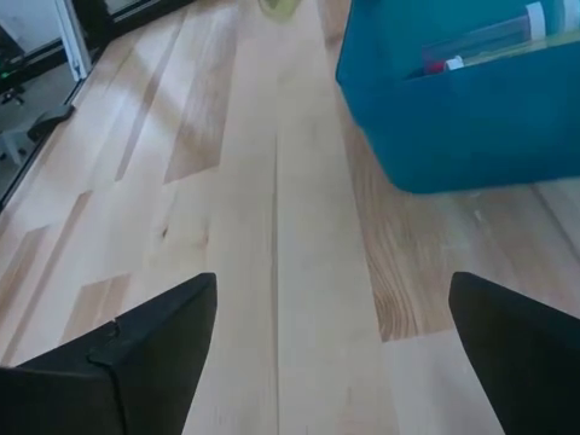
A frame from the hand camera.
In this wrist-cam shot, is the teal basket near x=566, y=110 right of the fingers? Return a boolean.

True

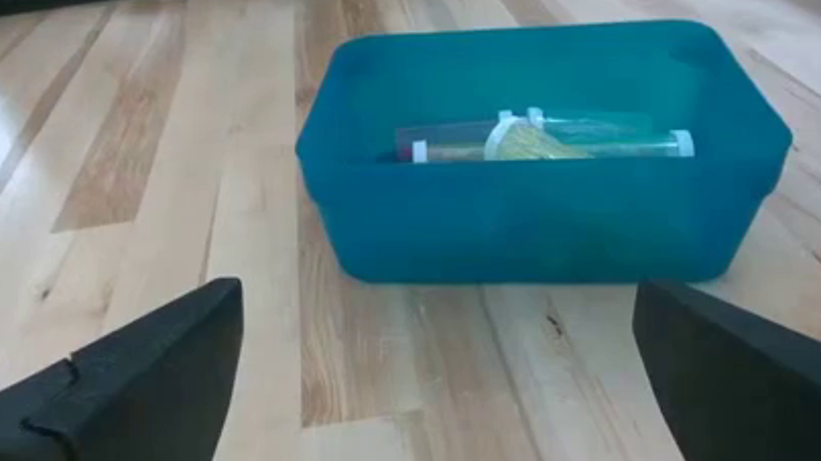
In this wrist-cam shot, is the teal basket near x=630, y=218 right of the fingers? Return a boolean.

True

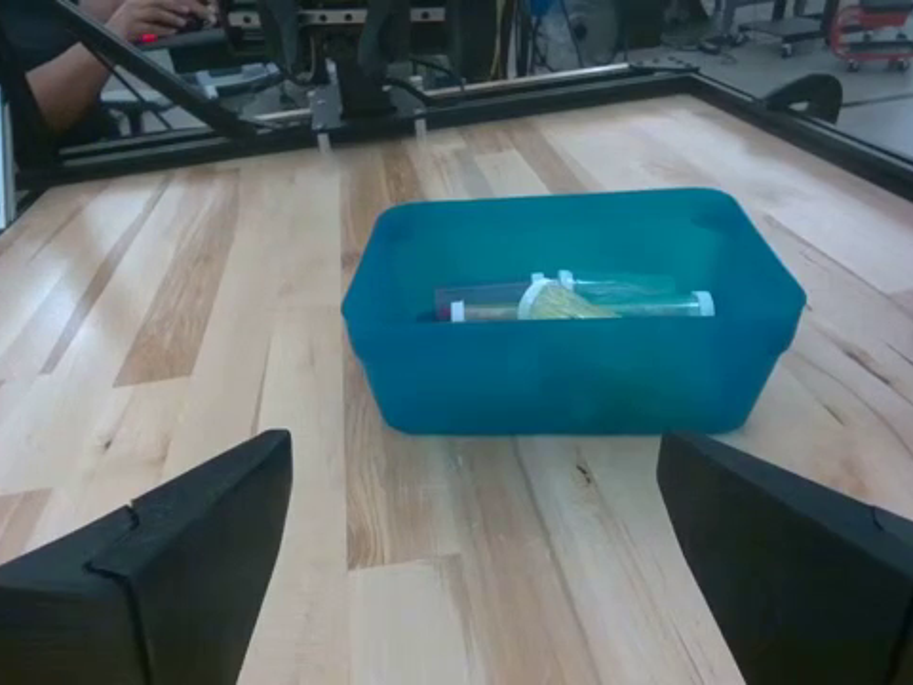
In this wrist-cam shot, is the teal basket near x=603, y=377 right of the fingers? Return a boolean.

True

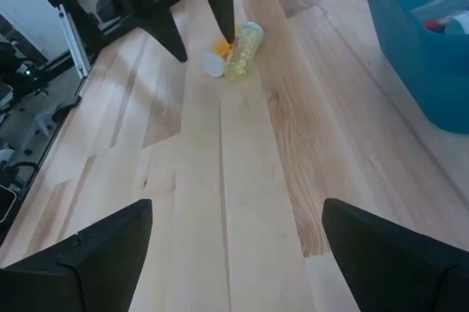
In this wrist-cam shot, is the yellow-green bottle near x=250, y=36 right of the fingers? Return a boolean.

True

